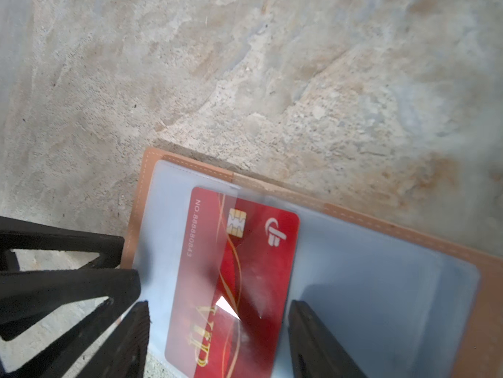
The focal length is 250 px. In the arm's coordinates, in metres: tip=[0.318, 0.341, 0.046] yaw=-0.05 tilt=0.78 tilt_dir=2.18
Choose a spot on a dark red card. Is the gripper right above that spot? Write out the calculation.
Dark red card: pixel (233, 272)
Where the gripper would land: (241, 298)
Error right in the picture ≈ -0.003 m
Error up in the picture ≈ 0.010 m
Picture right, in the arm's axes = (cos(yaw), sin(yaw)) = (cos(-0.05), sin(-0.05)) = (0.999, -0.050)
Picture up, in the arm's axes = (-sin(yaw), cos(yaw)) = (0.050, 0.999)
Move = error right · picture right + error up · picture up = -0.003 · (0.999, -0.050) + 0.010 · (0.050, 0.999) = (-0.002, 0.010) m
Target = tip + move = (0.318, 0.341) + (-0.002, 0.010) = (0.316, 0.351) m
Length of the move = √((-0.002)² + 0.010²) = 0.010 m
Lined up (within 0.02 m)? 0.010 < 0.02, so yes
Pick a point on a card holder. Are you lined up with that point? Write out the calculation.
Card holder: pixel (495, 300)
Where the gripper would land: (241, 298)
Error right in the picture ≈ 0.086 m
Error up in the picture ≈ 0.011 m
Picture right, in the arm's axes = (cos(yaw), sin(yaw)) = (cos(-0.05), sin(-0.05)) = (0.999, -0.050)
Picture up, in the arm's axes = (-sin(yaw), cos(yaw)) = (0.050, 0.999)
Move = error right · picture right + error up · picture up = 0.086 · (0.999, -0.050) + 0.011 · (0.050, 0.999) = (0.086, 0.007) m
Target = tip + move = (0.318, 0.341) + (0.086, 0.007) = (0.404, 0.348) m
Length of the move = √(0.086² + 0.007²) = 0.086 m
Lined up (within 0.02 m)? 0.086 ≥ 0.02, so no
